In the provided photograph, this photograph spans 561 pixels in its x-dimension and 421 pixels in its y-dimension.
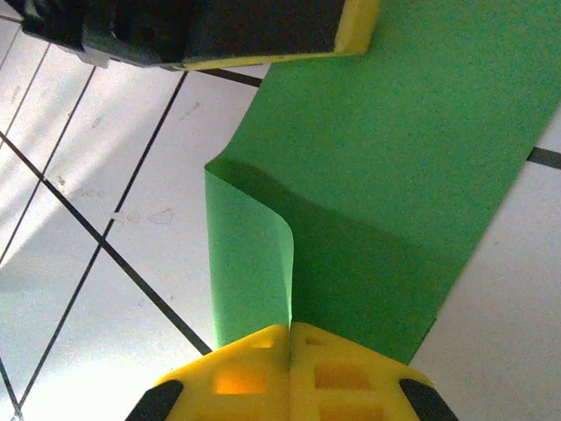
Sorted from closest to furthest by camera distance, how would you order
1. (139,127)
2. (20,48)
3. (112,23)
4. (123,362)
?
1. (112,23)
2. (123,362)
3. (139,127)
4. (20,48)

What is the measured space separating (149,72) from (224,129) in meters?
0.080

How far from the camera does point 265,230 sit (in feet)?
0.397

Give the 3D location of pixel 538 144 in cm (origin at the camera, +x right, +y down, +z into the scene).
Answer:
(6.5, -1.7, 8.7)

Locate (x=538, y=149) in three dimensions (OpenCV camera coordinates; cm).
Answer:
(6.4, -1.5, 8.6)

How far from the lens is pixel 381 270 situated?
0.324 feet

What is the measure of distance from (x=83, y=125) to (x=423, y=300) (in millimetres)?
224

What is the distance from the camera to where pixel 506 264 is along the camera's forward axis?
0.084 m

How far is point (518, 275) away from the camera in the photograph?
0.269 feet

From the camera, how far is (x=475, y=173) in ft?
0.303

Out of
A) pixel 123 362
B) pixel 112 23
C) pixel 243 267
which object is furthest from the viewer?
pixel 123 362

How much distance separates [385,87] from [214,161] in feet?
0.238

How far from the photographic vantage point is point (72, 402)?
0.158m

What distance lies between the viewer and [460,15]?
0.105 metres

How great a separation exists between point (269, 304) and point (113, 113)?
0.522 feet

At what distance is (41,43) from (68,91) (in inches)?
3.90

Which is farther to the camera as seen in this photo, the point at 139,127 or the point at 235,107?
the point at 139,127

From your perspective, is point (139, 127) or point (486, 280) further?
point (139, 127)

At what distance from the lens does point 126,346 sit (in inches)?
5.83

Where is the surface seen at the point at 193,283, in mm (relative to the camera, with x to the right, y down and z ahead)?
(-34, 29, 137)

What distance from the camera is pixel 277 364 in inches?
2.68
